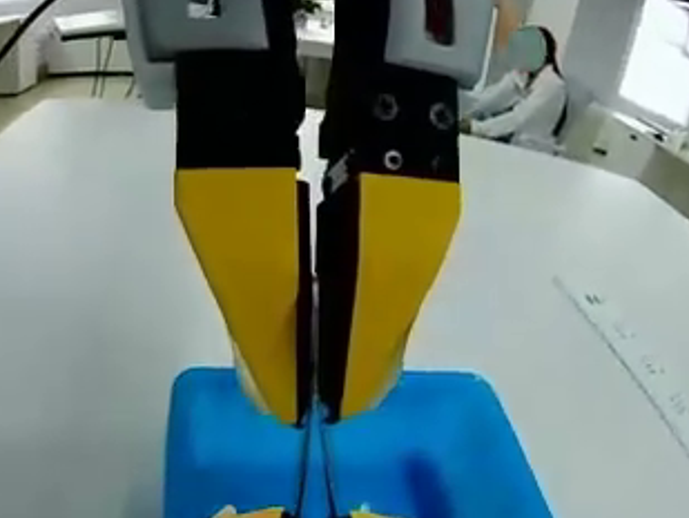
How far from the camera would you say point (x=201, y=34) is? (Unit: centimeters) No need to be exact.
About 7cm.
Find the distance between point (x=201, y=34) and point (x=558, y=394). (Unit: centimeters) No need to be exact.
Just about 27cm.
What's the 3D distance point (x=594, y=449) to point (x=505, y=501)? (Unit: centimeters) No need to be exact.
Straight line: 12cm.
